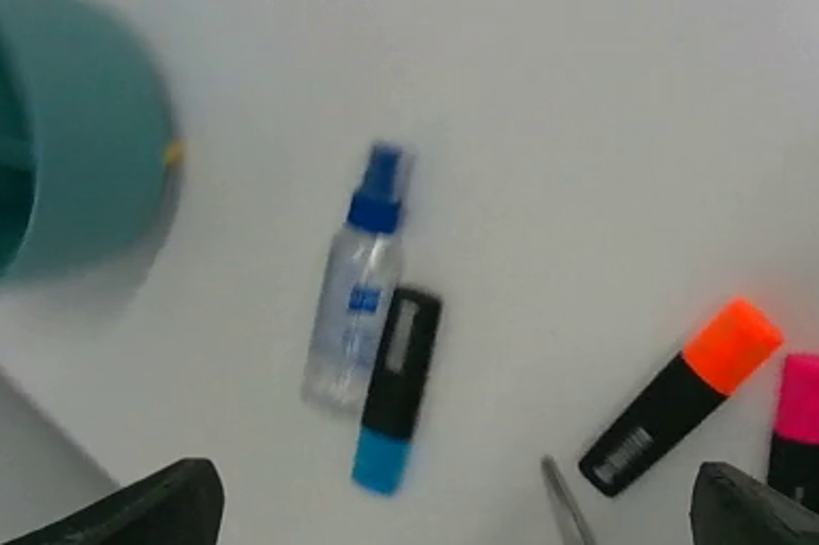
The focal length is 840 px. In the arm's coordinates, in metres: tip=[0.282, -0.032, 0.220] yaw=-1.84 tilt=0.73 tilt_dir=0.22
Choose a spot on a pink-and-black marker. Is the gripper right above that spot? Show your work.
Pink-and-black marker: pixel (805, 424)
Going straight down, the gripper lands at: (683, 297)
Offset right in the image: about 0.052 m
Offset up in the image: about -0.045 m
Image right, in the arm's axes = (cos(yaw), sin(yaw)) = (cos(-1.84), sin(-1.84)) = (-0.266, -0.964)
Image up, in the arm's axes = (-sin(yaw), cos(yaw)) = (0.964, -0.266)
Move = offset right * image right + offset up * image up = 0.052 * (-0.266, -0.964) + (-0.045) * (0.964, -0.266) = (-0.057, -0.038) m
Target = tip + move = (0.282, -0.032) + (-0.057, -0.038) = (0.225, -0.070) m
Distance to move = sqrt((-0.057)^2 + (-0.038)^2) = 0.069 m
Lined up (within 0.02 m)? 0.069 >= 0.02, so no
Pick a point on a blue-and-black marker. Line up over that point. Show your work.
Blue-and-black marker: pixel (398, 387)
Going straight down, the gripper lands at: (683, 297)
Offset right in the image: about -0.129 m
Offset up in the image: about -0.048 m
Image right, in the arm's axes = (cos(yaw), sin(yaw)) = (cos(-1.84), sin(-1.84)) = (-0.266, -0.964)
Image up, in the arm's axes = (-sin(yaw), cos(yaw)) = (0.964, -0.266)
Move = offset right * image right + offset up * image up = -0.129 * (-0.266, -0.964) + (-0.048) * (0.964, -0.266) = (-0.012, 0.137) m
Target = tip + move = (0.282, -0.032) + (-0.012, 0.137) = (0.270, 0.105) m
Distance to move = sqrt((-0.012)^2 + 0.137^2) = 0.138 m
Lined up before the move (within 0.02 m)? 0.138 >= 0.02, so no
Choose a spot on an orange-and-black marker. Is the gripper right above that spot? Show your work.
Orange-and-black marker: pixel (678, 398)
Going straight down, the gripper lands at: (683, 297)
Offset right in the image: about 0.002 m
Offset up in the image: about -0.040 m
Image right, in the arm's axes = (cos(yaw), sin(yaw)) = (cos(-1.84), sin(-1.84)) = (-0.266, -0.964)
Image up, in the arm's axes = (-sin(yaw), cos(yaw)) = (0.964, -0.266)
Move = offset right * image right + offset up * image up = 0.002 * (-0.266, -0.964) + (-0.040) * (0.964, -0.266) = (-0.039, 0.009) m
Target = tip + move = (0.282, -0.032) + (-0.039, 0.009) = (0.243, -0.023) m
Distance to move = sqrt((-0.039)^2 + 0.009^2) = 0.040 m
Lined up (within 0.02 m)? 0.040 >= 0.02, so no
